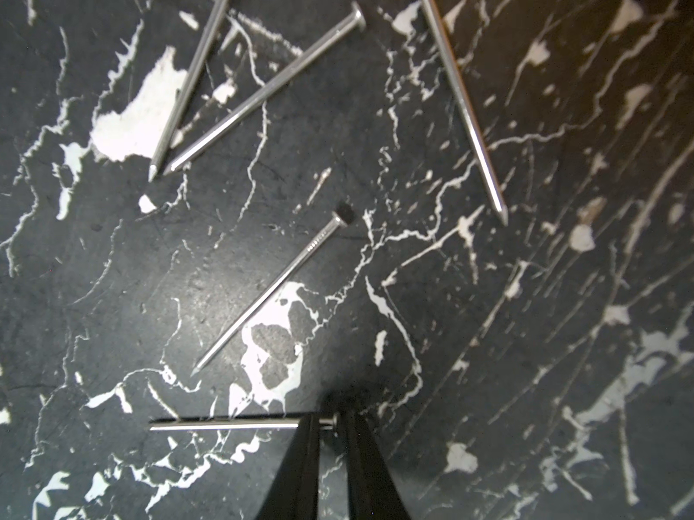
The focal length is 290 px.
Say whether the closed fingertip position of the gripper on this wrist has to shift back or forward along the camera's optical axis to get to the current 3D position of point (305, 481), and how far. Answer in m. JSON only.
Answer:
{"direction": "back", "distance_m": 0.030}

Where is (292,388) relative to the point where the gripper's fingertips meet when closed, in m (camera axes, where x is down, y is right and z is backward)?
(-0.010, -0.015, -0.006)

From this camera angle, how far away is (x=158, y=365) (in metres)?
0.104

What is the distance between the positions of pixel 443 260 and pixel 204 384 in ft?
0.303

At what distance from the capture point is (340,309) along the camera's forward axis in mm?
96

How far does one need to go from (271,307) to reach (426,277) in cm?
5.2

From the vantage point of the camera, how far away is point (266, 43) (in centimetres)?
8.9

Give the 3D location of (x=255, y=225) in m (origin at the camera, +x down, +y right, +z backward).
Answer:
(-0.010, -0.031, -0.095)

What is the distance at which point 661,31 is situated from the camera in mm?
80

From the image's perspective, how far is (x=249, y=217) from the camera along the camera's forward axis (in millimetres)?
95

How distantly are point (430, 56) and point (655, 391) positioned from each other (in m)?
0.113

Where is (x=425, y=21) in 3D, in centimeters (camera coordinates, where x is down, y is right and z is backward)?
(-6.3, 2.2, -8.4)

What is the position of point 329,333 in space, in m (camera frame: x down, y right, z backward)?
(0.023, -0.006, -0.097)

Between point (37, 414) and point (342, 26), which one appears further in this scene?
point (37, 414)

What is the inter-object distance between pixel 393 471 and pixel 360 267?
6.7 centimetres

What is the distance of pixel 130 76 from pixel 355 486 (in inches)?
5.12

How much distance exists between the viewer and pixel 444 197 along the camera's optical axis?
8.9 cm

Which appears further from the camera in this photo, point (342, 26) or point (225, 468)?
point (225, 468)

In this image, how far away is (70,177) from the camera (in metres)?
0.099

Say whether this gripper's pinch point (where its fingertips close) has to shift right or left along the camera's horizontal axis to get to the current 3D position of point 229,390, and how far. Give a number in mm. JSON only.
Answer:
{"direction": "left", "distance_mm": 38}

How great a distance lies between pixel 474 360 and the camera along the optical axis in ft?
0.309

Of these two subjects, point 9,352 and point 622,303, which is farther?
point 9,352

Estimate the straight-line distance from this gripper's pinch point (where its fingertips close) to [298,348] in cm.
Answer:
2.7

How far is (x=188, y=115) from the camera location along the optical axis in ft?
0.307

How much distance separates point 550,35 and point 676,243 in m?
0.064
